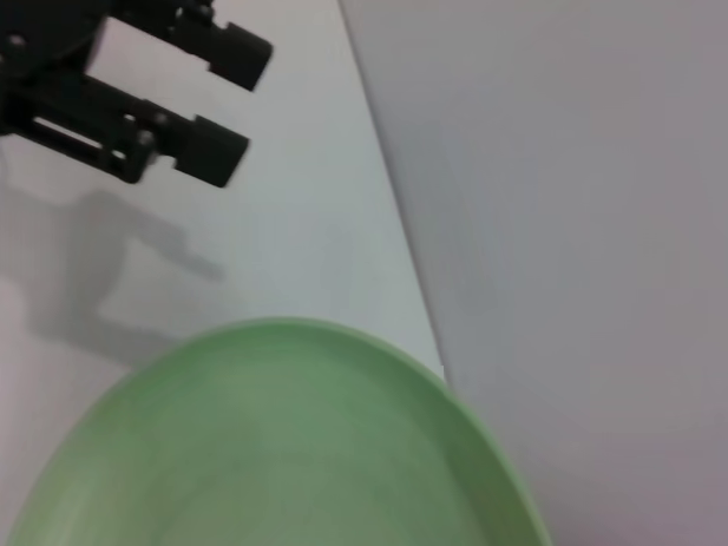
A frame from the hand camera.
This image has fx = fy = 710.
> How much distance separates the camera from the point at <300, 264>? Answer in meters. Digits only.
0.487
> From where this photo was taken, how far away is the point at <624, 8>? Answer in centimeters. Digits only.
43.5
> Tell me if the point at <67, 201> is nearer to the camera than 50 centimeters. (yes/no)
yes
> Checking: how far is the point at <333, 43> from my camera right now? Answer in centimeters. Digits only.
61.5
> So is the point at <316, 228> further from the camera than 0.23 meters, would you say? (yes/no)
yes
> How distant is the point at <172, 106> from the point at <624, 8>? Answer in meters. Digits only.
0.291
